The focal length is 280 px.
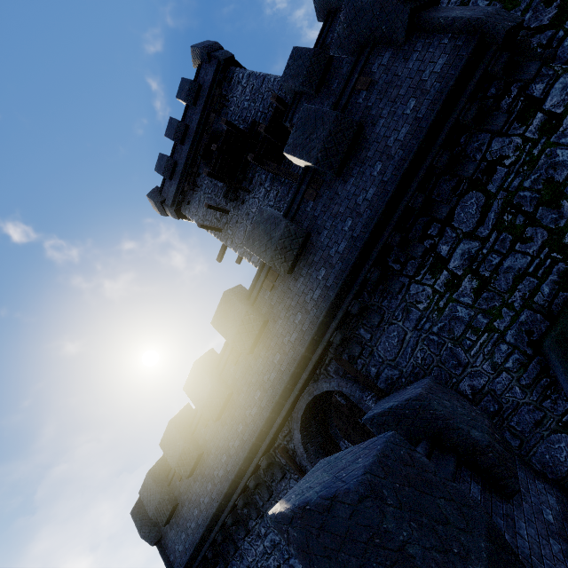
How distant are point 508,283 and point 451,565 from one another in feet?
17.6

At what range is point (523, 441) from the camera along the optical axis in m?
5.71

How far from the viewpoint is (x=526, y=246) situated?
18.8 feet

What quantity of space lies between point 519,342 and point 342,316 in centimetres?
374

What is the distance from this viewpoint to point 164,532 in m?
12.1

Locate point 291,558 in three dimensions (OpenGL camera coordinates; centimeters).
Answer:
(24, -860, -889)

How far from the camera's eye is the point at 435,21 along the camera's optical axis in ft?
20.5

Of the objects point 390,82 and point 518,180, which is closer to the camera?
point 518,180

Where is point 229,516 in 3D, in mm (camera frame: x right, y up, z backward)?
(-1931, -8210, -10047)

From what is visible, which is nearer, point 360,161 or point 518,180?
point 518,180

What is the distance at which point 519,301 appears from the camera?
19.0 ft

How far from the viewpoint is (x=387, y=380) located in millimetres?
7289

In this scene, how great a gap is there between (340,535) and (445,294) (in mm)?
5444

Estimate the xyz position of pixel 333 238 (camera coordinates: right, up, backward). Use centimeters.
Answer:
(134, 124, -773)

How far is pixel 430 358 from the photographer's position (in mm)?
6715

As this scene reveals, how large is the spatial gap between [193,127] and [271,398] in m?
18.1

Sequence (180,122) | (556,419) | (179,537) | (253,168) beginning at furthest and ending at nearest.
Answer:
(180,122)
(253,168)
(179,537)
(556,419)

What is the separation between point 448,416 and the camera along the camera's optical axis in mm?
4828

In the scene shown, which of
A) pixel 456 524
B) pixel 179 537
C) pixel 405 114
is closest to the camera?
pixel 456 524

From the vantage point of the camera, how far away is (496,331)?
19.7 feet

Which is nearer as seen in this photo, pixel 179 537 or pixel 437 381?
pixel 437 381

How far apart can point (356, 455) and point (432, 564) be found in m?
1.28

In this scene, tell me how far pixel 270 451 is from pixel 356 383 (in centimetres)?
414
